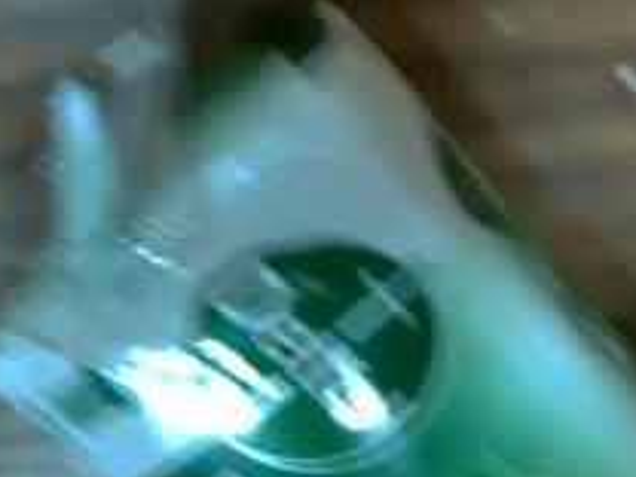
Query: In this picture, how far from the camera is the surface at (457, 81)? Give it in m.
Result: 0.124m
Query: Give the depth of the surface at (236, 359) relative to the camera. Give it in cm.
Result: 10.5cm
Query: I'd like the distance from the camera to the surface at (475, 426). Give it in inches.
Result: 4.4in
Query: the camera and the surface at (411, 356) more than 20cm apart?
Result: no
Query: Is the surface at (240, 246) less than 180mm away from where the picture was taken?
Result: yes
